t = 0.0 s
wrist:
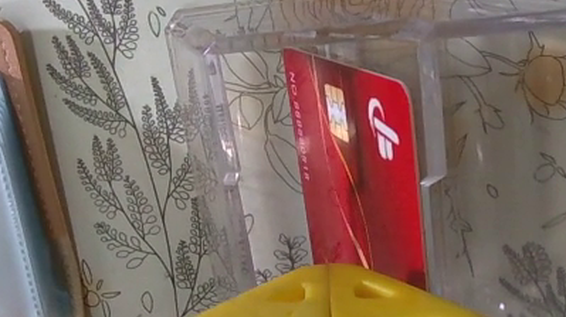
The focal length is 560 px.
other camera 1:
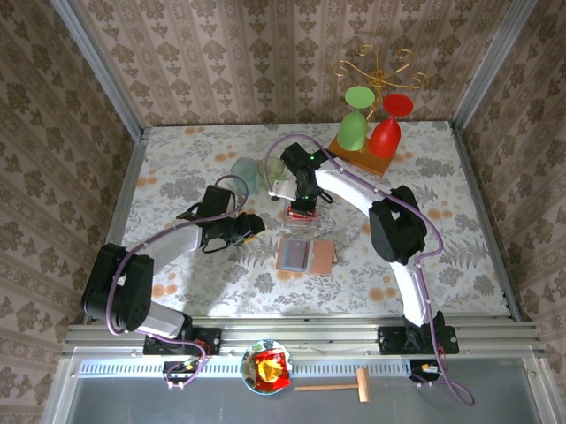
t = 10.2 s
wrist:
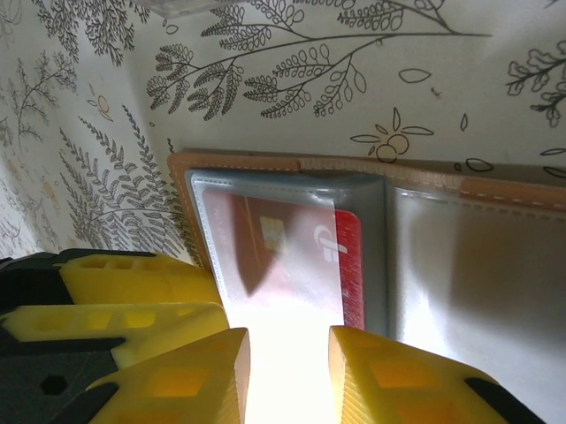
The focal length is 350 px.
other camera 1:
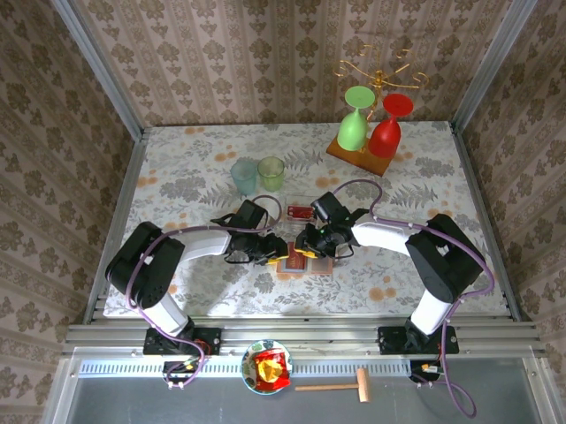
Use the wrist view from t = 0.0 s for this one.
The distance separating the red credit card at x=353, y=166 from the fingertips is 0.023m.
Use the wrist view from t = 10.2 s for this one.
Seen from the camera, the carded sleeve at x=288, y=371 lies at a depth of 0.134m.
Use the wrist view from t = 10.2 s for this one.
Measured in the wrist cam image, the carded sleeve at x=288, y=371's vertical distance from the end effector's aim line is 0.041m down.
